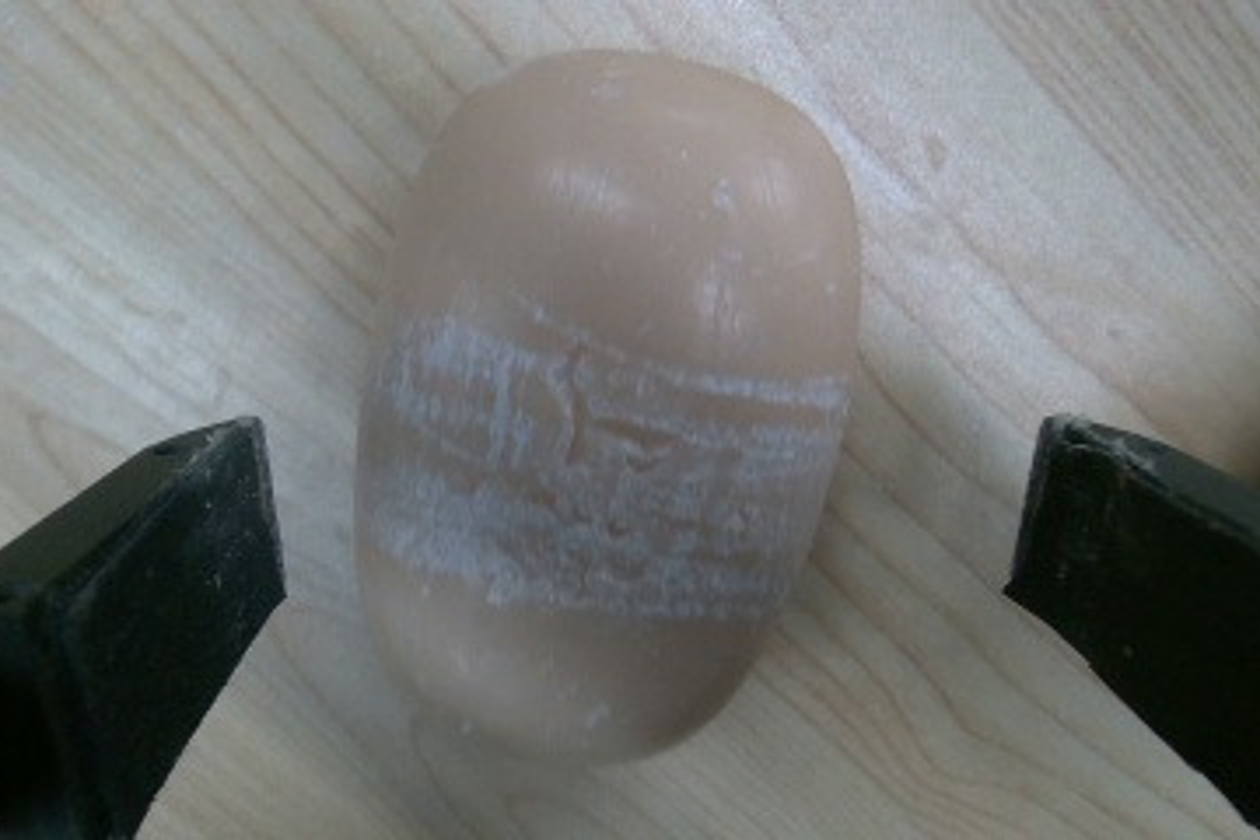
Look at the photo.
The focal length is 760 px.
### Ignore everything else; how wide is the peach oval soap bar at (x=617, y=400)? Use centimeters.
4.9 cm.

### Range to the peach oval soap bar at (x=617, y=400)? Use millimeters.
73 mm.

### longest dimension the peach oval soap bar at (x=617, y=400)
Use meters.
0.076 m.

